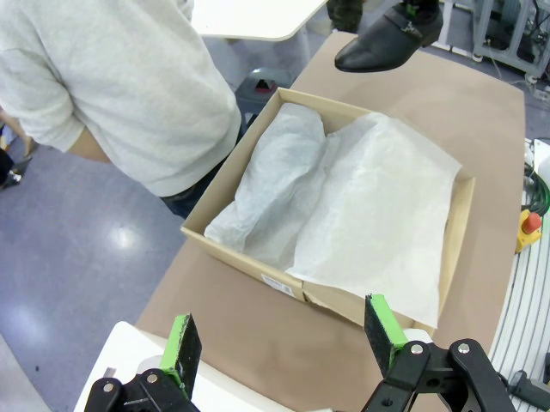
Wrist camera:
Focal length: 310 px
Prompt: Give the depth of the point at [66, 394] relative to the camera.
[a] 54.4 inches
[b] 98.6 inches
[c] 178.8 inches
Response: a

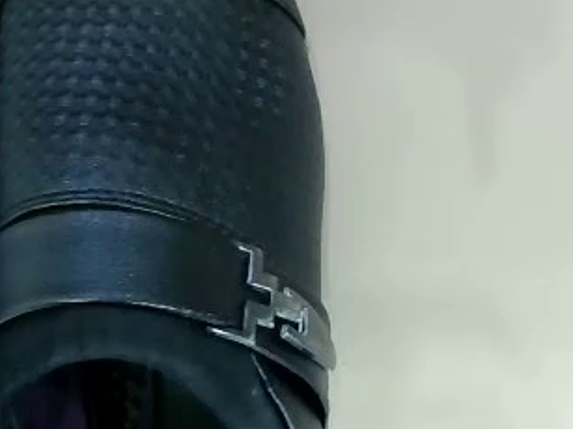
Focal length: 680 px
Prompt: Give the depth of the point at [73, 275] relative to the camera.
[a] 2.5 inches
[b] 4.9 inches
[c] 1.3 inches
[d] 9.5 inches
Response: b

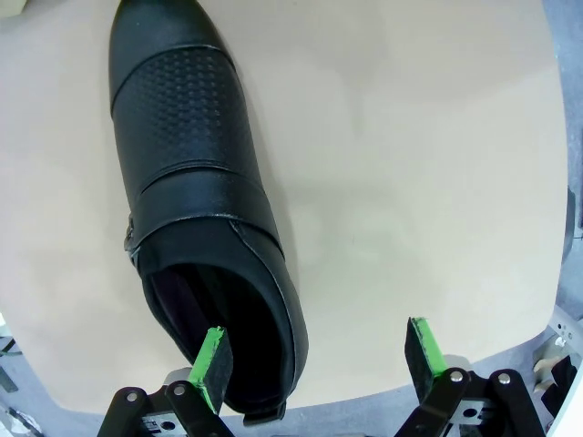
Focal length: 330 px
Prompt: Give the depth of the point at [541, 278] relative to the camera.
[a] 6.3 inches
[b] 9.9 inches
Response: b

